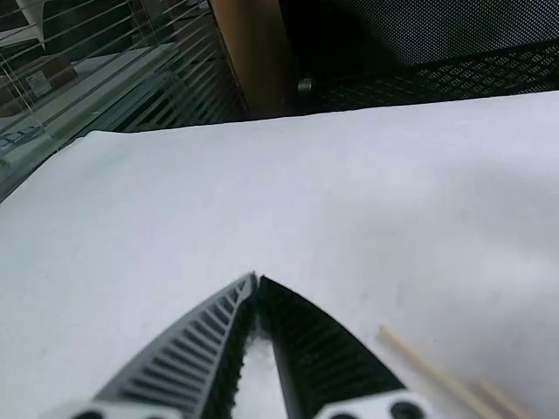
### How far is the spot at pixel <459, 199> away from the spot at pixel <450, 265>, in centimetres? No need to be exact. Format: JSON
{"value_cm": 7}

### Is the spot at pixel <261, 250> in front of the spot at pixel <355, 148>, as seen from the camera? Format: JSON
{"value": true}

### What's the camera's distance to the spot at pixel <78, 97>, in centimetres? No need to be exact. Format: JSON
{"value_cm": 72}

